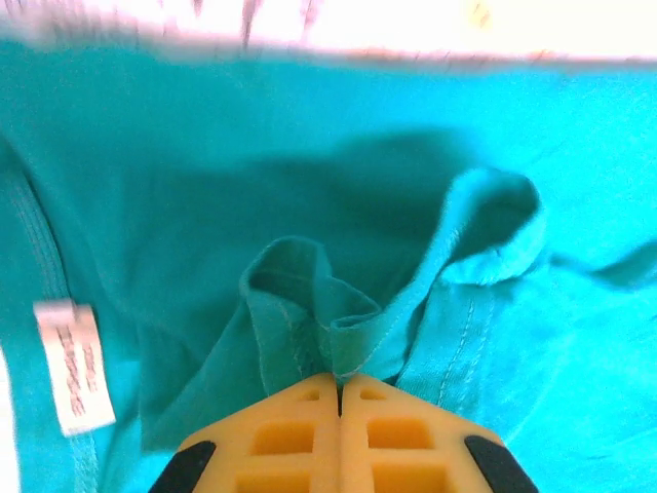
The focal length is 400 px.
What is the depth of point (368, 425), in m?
0.070
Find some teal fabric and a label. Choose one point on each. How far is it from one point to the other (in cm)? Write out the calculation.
Teal fabric: pixel (265, 225), depth: about 15.1 cm
Label: pixel (67, 326), depth: about 13.2 cm
Gap in the image plane: about 7.2 cm
Depth gap = 15.1 - 13.2 = 1.9 cm
Distance = sqrt(gap in the image plane^2 + depth gap^2) = sqrt(7.2^2 + 1.9^2) = 7.4 cm
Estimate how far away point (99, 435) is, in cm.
13.5
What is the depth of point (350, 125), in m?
0.156
